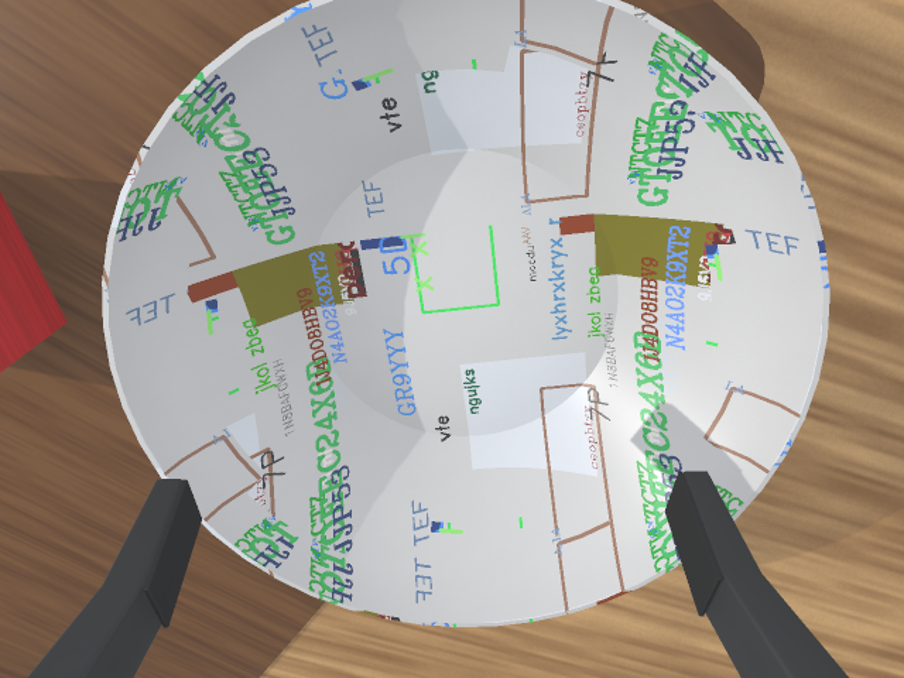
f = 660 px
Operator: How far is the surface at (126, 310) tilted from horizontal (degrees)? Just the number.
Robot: 66
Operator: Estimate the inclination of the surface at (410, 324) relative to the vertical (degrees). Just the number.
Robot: 90
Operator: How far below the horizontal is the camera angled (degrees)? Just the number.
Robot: 65
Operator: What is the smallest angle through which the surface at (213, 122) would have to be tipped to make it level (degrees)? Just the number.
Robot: 55
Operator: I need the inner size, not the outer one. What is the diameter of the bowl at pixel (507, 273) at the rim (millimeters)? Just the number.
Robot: 149
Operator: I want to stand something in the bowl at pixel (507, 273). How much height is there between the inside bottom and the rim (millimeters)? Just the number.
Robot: 37
